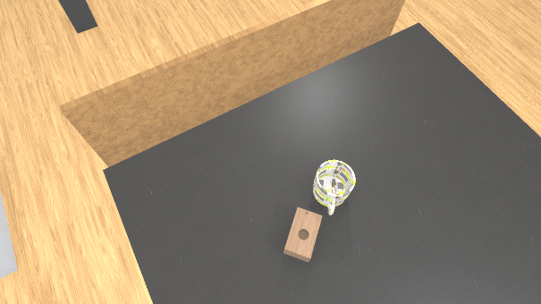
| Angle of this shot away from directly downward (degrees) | 25 |
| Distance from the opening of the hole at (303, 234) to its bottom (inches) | 0.8 |
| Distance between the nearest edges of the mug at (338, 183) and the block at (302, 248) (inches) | 0.7 |
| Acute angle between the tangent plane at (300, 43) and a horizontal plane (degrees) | 90 |
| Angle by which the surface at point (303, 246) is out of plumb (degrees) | 90 |
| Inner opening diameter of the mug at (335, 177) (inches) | 3.4 |
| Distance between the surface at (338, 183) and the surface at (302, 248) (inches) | 8.3 |
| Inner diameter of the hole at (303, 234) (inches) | 1.0 |
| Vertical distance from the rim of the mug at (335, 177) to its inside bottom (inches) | 3.5 |
